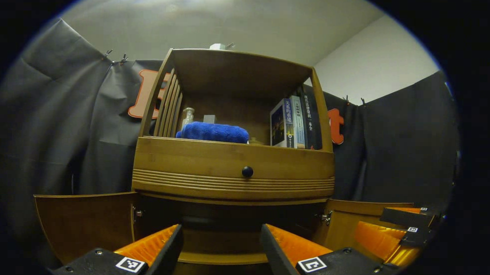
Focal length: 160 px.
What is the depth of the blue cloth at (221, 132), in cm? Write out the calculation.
Actual size ≈ 16.6 cm
Endpoints: (184, 129), (248, 135)
Size in pixels = √((248 - 184)² + (135 - 129)²) = 64 px
Depth = focal length × actual size / size in pixels = 160 × 16.6 / 64 = 41.5 cm
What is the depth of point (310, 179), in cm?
35.3
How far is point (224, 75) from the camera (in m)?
0.61
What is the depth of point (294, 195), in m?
0.34
